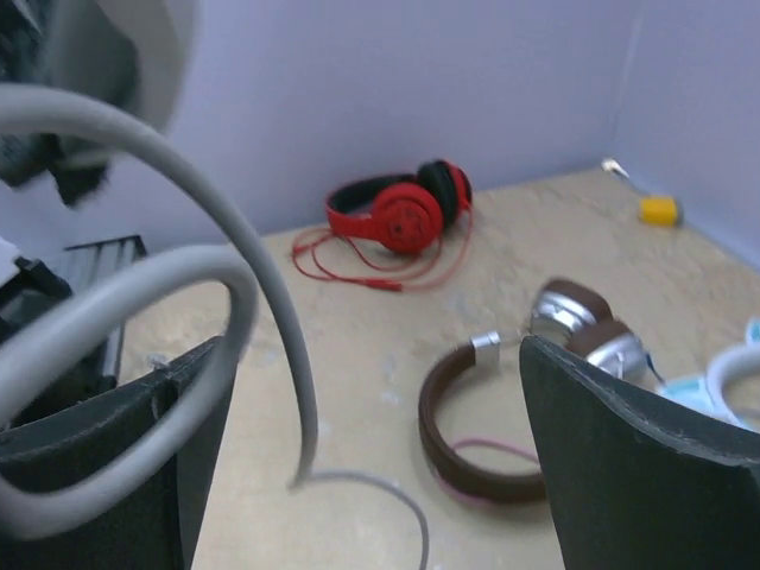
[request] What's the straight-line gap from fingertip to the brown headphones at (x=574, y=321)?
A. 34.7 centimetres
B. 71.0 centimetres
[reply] A.
